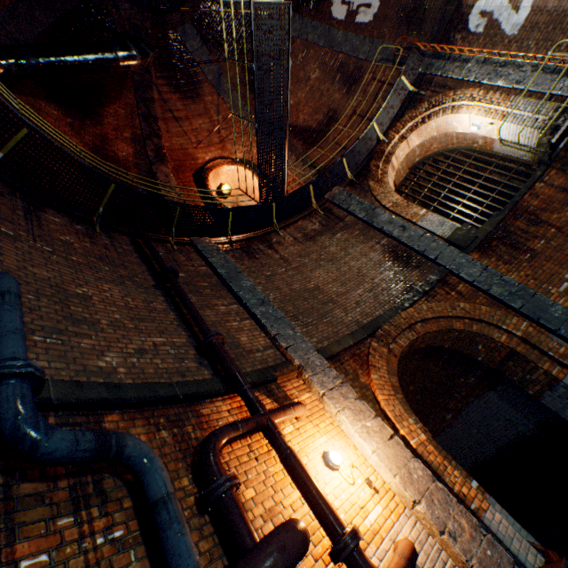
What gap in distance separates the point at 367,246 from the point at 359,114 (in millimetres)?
6109

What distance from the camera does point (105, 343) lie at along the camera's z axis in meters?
3.67

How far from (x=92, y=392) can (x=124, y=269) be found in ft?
11.1

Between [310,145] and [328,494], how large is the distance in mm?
12105

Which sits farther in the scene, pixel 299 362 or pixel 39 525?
pixel 299 362

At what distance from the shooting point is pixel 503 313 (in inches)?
271

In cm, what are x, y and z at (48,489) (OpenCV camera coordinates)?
(-168, 146, 202)

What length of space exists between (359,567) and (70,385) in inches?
128

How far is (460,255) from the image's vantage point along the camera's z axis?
796 cm

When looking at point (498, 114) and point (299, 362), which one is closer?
point (299, 362)

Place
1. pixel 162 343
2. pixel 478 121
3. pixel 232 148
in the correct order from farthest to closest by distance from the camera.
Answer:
pixel 232 148 > pixel 478 121 > pixel 162 343

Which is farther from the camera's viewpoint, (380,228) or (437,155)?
(437,155)

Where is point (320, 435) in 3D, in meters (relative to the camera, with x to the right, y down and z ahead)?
(0.58, 2.38, 4.46)

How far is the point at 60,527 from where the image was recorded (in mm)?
1906

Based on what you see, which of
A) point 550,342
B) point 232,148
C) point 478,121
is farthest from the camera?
point 232,148

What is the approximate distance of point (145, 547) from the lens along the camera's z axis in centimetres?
216

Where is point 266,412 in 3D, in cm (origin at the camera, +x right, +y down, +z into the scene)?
(-23, 170, 376)

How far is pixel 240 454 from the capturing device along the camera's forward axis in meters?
3.50

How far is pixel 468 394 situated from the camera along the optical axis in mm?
8953

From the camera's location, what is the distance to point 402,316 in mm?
7195

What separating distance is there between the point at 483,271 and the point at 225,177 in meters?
9.81

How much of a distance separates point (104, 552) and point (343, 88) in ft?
47.4

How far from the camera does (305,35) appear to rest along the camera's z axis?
11.6 m
